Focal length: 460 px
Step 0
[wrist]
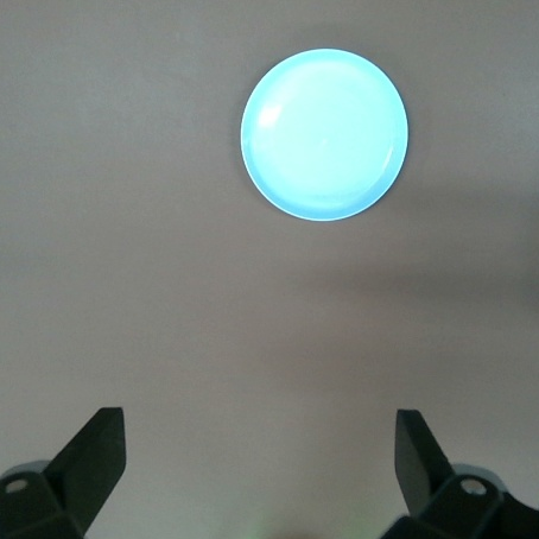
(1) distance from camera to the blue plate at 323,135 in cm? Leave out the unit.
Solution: 52.4
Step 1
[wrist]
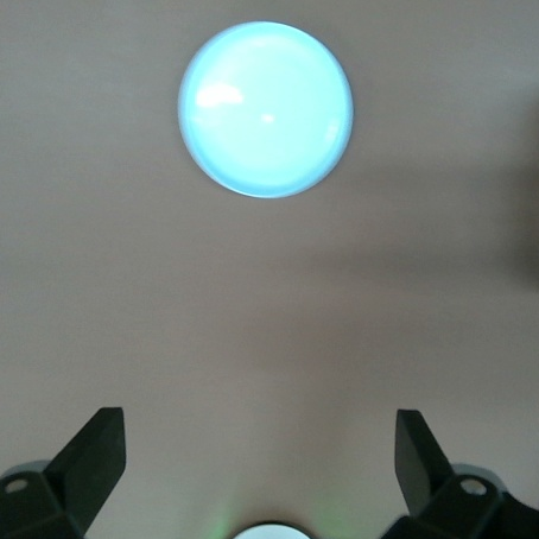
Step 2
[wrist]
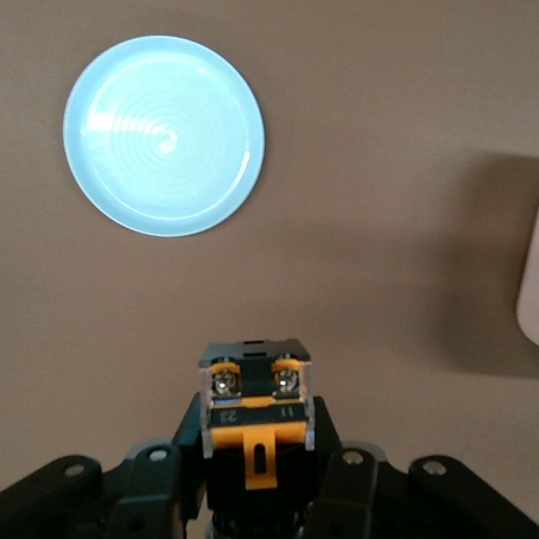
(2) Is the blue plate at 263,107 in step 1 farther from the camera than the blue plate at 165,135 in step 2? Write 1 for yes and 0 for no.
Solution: 1
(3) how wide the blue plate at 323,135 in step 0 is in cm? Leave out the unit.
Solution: 18.9
